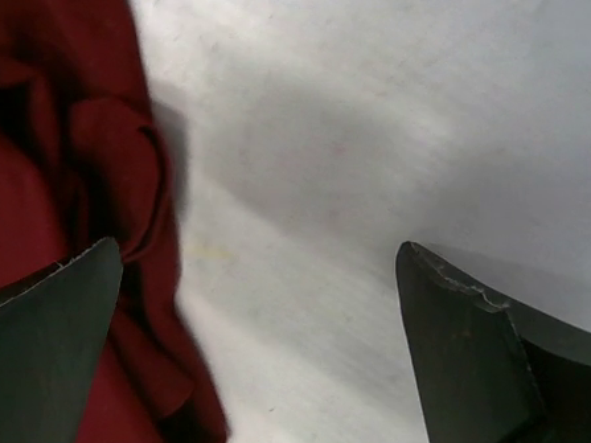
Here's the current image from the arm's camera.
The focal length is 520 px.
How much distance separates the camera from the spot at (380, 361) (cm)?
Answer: 17.2 cm
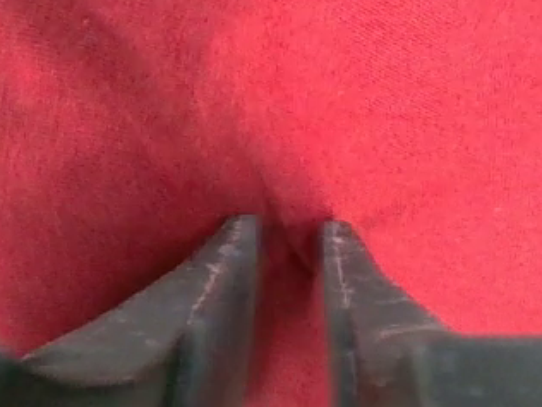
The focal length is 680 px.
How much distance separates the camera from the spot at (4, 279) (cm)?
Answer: 12.5 cm
